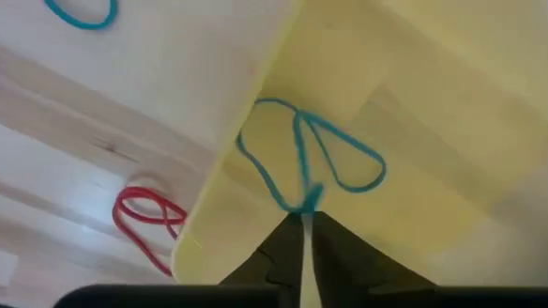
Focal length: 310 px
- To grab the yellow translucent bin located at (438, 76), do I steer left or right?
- right
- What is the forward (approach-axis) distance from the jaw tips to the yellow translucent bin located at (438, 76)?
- 5.5 centimetres
